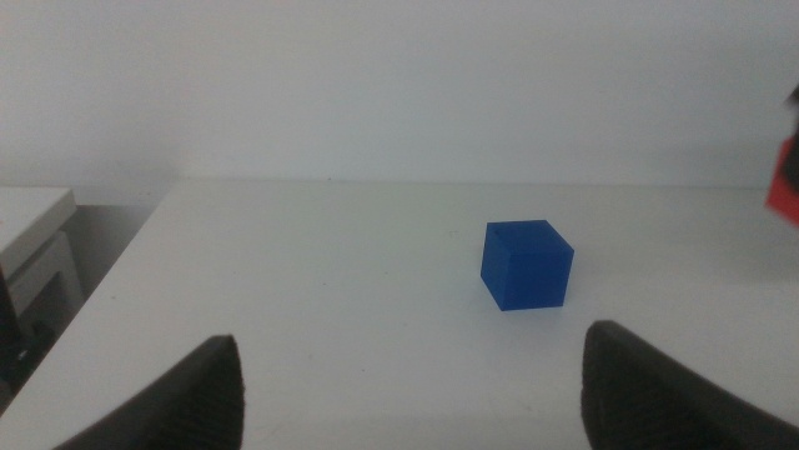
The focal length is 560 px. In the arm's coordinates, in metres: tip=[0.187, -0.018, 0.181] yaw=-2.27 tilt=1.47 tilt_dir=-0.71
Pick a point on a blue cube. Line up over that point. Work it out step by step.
Blue cube: at (527, 264)
Where the gripper would land: below the picture
Error right in the picture ≈ 0.099 m
Error up in the picture ≈ 0.270 m
Picture right, in the arm's axes = (cos(yaw), sin(yaw)) = (cos(-2.27), sin(-2.27)) = (-0.644, -0.765)
Picture up, in the arm's axes = (-sin(yaw), cos(yaw)) = (0.765, -0.644)
Move = error right * picture right + error up * picture up = 0.099 * (-0.644, -0.765) + 0.270 * (0.765, -0.644) = (0.143, -0.250) m
Target = tip + move = (0.187, -0.018) + (0.143, -0.250) = (0.330, -0.268) m
Length of the move = sqrt(0.143^2 + (-0.250)^2) = 0.288 m
Lined up before the move (within 0.02 m)? 0.288 >= 0.02, so no
